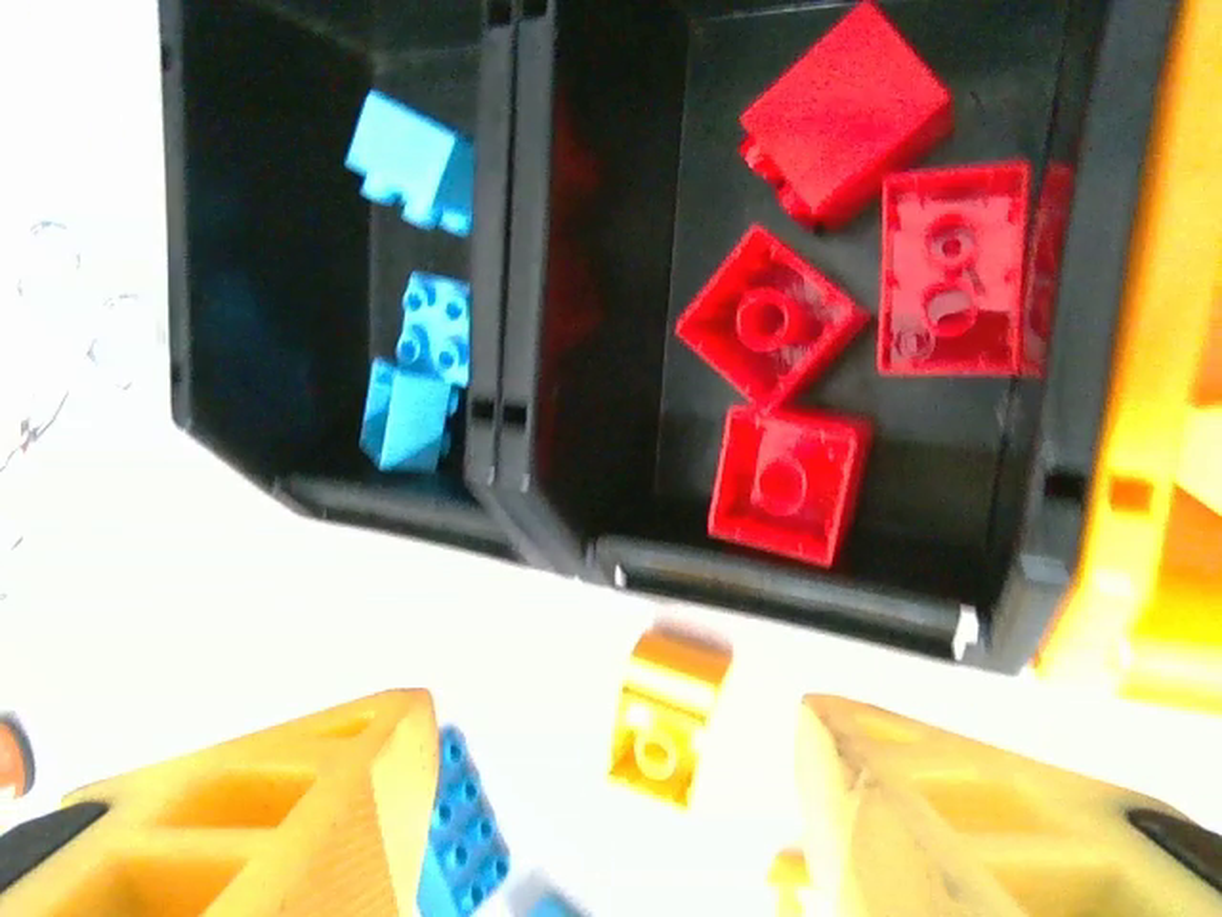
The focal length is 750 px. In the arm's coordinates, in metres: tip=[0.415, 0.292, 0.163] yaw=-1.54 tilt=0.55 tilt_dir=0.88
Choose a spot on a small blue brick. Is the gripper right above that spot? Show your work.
Small blue brick: pixel (417, 167)
Where the gripper would land: (787, 555)
Error right in the picture ≈ -0.094 m
Error up in the picture ≈ 0.097 m
Picture right, in the arm's axes = (cos(yaw), sin(yaw)) = (cos(-1.54), sin(-1.54)) = (0.031, -1.000)
Picture up, in the arm's axes = (-sin(yaw), cos(yaw)) = (1.000, 0.031)
Move = error right × picture right + error up × picture up = -0.094 × (0.031, -1.000) + 0.097 × (1.000, 0.031) = (0.094, 0.097) m
New position = tip + move = (0.415, 0.292) + (0.094, 0.097) = (0.509, 0.389) m
Distance to move = √(0.094² + 0.097²) = 0.135 m
Lined up (within 0.02 m)? 0.135 ≥ 0.02, so no
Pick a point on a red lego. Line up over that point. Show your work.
Red lego: pixel (860, 109)
Where the gripper would land: (787, 555)
Error right in the picture ≈ 0.012 m
Error up in the picture ≈ 0.106 m
Picture right, in the arm's axes = (cos(yaw), sin(yaw)) = (cos(-1.54), sin(-1.54)) = (0.031, -1.000)
Picture up, in the arm's axes = (-sin(yaw), cos(yaw)) = (1.000, 0.031)
Move = error right × picture right + error up × picture up = 0.012 × (0.031, -1.000) + 0.106 × (1.000, 0.031) = (0.106, -0.009) m
New position = tip + move = (0.415, 0.292) + (0.106, -0.009) = (0.521, 0.283) m
Distance to move = √(0.106² + (-0.009)²) = 0.106 m
Lined up to begin with (within 0.02 m)? 0.106 ≥ 0.02, so no
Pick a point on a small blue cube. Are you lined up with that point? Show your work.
Small blue cube: pixel (409, 405)
Where the gripper would land: (787, 555)
Error right in the picture ≈ -0.127 m
Error up in the picture ≈ 0.033 m
Picture right, in the arm's axes = (cos(yaw), sin(yaw)) = (cos(-1.54), sin(-1.54)) = (0.031, -1.000)
Picture up, in the arm's axes = (-sin(yaw), cos(yaw)) = (1.000, 0.031)
Move = error right × picture right + error up × picture up = -0.127 × (0.031, -1.000) + 0.033 × (1.000, 0.031) = (0.029, 0.128) m
New position = tip + move = (0.415, 0.292) + (0.029, 0.128) = (0.444, 0.420) m
Distance to move = √(0.029² + 0.128²) = 0.131 m
Lined up (within 0.02 m)? 0.131 ≥ 0.02, so no
